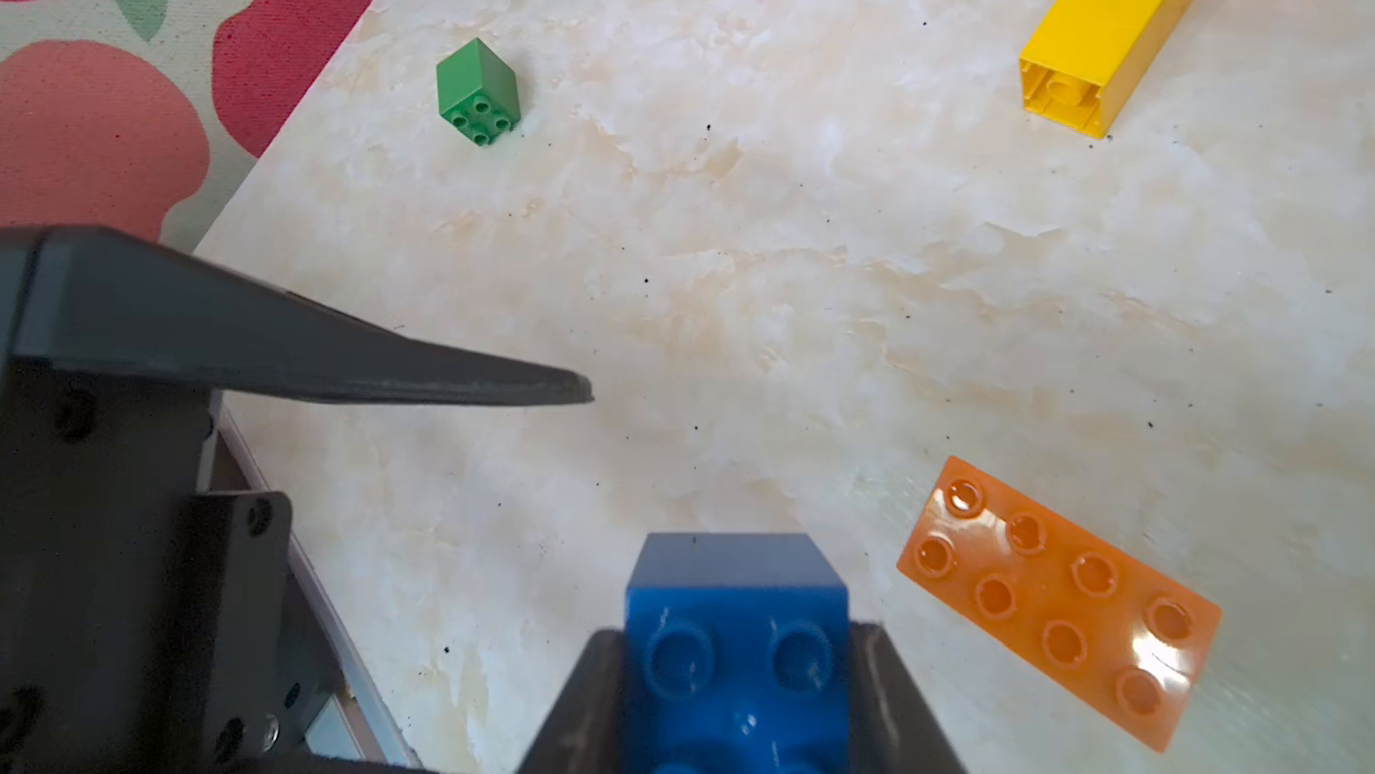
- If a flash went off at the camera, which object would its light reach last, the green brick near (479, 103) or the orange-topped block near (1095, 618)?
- the green brick
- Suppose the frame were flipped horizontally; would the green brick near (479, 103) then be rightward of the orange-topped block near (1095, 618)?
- yes
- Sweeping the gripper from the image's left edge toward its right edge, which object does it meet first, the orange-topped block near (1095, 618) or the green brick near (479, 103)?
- the green brick
